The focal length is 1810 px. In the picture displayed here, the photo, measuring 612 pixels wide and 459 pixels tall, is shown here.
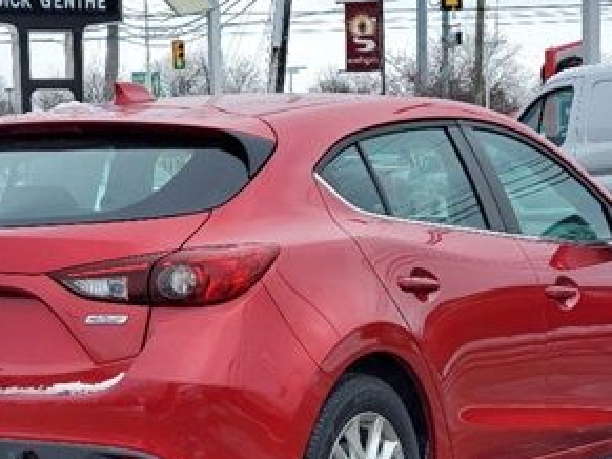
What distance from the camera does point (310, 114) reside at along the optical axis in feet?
18.4

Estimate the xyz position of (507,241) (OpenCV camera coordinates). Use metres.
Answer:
(0.68, 0.04, 6.12)

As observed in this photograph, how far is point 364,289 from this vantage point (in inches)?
207

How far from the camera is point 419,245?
560 cm

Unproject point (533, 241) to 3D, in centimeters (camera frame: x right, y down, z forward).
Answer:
(78, 4, 628)

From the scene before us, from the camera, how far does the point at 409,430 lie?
5.44 metres

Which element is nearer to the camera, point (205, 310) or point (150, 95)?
point (205, 310)

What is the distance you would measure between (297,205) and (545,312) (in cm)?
130

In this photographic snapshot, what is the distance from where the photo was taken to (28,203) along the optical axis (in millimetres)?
5174

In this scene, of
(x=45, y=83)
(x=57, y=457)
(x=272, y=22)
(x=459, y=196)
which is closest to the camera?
(x=57, y=457)

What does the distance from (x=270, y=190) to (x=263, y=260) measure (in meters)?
0.31

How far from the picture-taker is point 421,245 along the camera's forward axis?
5.62m

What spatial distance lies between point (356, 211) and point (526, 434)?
113cm

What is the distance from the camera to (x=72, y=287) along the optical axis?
487cm

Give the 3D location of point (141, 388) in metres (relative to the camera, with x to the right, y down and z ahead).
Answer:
(-0.43, 0.42, 4.76)

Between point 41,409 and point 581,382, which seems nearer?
point 41,409

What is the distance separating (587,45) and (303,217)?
728 inches

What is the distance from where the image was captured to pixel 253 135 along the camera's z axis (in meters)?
5.33

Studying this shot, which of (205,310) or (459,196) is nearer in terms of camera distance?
(205,310)

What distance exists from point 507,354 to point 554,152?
114 centimetres

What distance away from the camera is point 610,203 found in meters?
6.90

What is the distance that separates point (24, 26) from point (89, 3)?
0.92m

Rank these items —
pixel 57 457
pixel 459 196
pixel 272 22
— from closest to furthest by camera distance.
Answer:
pixel 57 457
pixel 459 196
pixel 272 22
